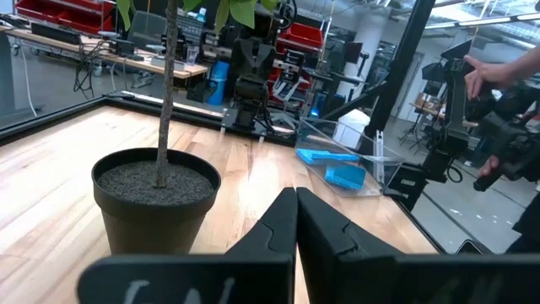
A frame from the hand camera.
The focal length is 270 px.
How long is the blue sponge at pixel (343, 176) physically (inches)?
Roughly 3 inches at its longest.

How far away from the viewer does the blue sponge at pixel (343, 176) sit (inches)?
It's about 24 inches away.

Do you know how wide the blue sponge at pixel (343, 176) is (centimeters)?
I'd put it at 5 centimeters.

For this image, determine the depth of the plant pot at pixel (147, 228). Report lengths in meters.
It's 0.23 meters away.

